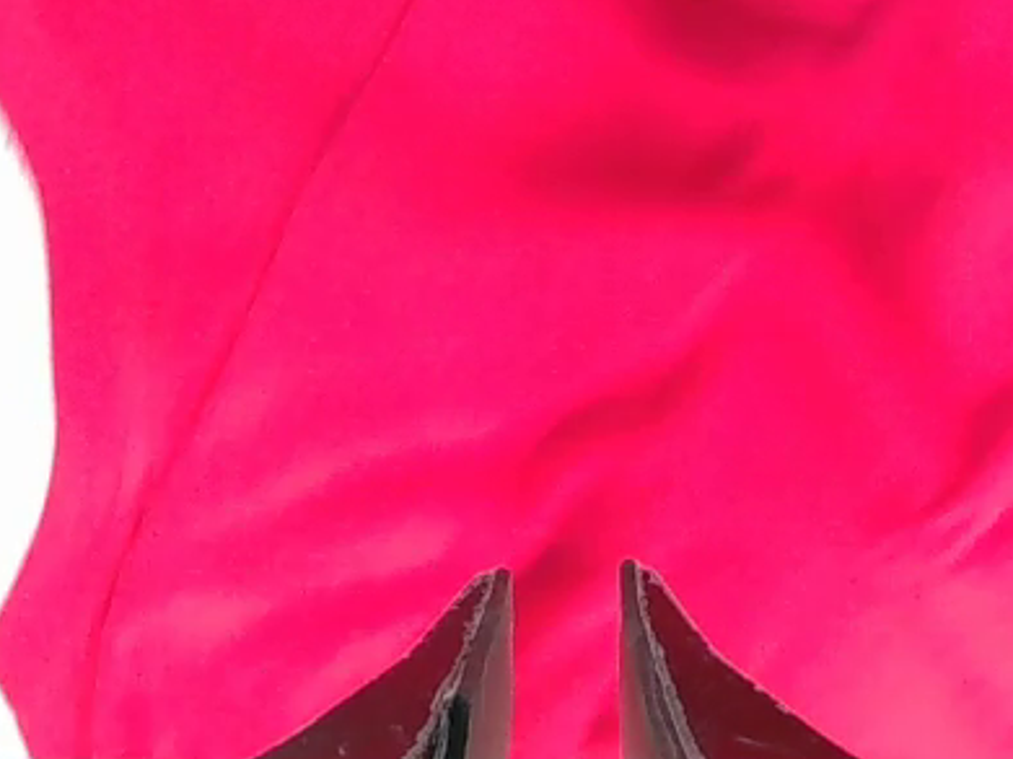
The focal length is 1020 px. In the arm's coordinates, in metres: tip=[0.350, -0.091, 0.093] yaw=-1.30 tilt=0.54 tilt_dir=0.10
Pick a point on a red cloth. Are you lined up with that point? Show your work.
Red cloth: at (853, 234)
Where the gripper would land: (528, 438)
Offset right in the image: about 0.069 m
Offset up in the image: about 0.042 m
Image right, in the arm's axes = (cos(yaw), sin(yaw)) = (cos(-1.30), sin(-1.30)) = (0.267, -0.964)
Image up, in the arm's axes = (-sin(yaw), cos(yaw)) = (0.964, 0.267)
Move = offset right * image right + offset up * image up = 0.069 * (0.267, -0.964) + 0.042 * (0.964, 0.267) = (0.059, -0.055) m
Goal = tip + move = (0.350, -0.091) + (0.059, -0.055) = (0.409, -0.146) m
Length of the move = sqrt(0.059^2 + (-0.055)^2) = 0.081 m
Lined up (within 0.02 m)? 0.081 >= 0.02, so no
